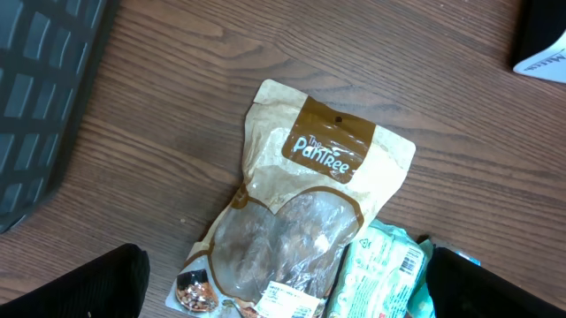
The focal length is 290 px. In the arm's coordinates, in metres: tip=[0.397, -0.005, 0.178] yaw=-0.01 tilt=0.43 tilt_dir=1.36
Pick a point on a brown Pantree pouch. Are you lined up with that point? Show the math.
Brown Pantree pouch: pixel (327, 162)
Spot straight below the gripper: (266, 193)
Error right in the image ≈ 0.054 m
Error up in the image ≈ 0.026 m
Image right, in the arm's axes = (cos(yaw), sin(yaw)) = (cos(-0.01), sin(-0.01)) = (1.000, -0.010)
Image up, in the arm's axes = (-sin(yaw), cos(yaw)) = (0.010, 1.000)
Move = error right * image right + error up * image up = 0.054 * (1.000, -0.010) + 0.026 * (0.010, 1.000) = (0.054, 0.025) m
Goal = tip + move = (0.397, -0.005) + (0.054, 0.025) = (0.451, 0.020) m
Distance to move = sqrt(0.054^2 + 0.025^2) = 0.060 m
Lined up (within 0.02 m)? 0.060 >= 0.02, so no
